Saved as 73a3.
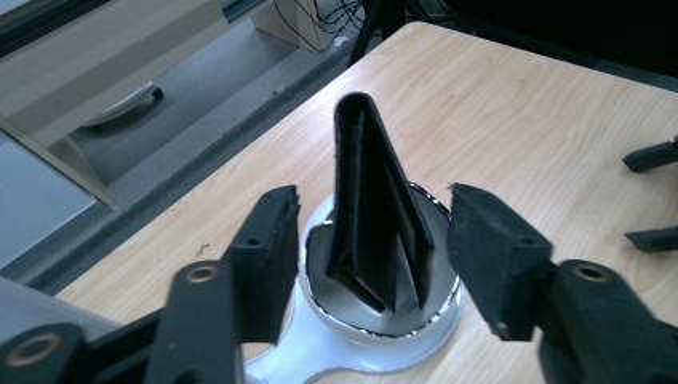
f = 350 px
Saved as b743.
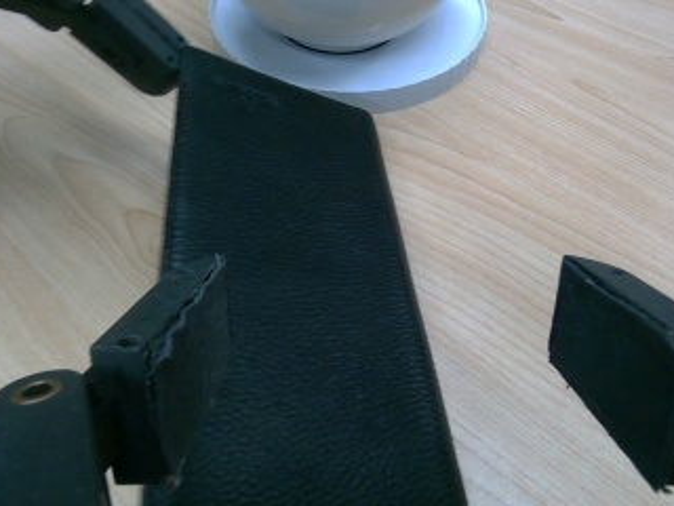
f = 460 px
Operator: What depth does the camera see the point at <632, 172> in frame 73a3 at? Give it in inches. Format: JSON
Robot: {"estimate_in": 14}
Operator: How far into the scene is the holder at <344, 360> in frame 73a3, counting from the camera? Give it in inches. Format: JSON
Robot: {"estimate_in": 12}
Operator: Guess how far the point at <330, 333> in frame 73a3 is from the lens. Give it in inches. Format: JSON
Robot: {"estimate_in": 13}
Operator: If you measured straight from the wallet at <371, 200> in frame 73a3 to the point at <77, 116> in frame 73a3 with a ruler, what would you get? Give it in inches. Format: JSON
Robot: {"estimate_in": 51}
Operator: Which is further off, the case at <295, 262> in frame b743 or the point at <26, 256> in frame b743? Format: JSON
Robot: {"estimate": "point at <26, 256> in frame b743"}
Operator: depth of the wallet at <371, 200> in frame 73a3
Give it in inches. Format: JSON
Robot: {"estimate_in": 7}
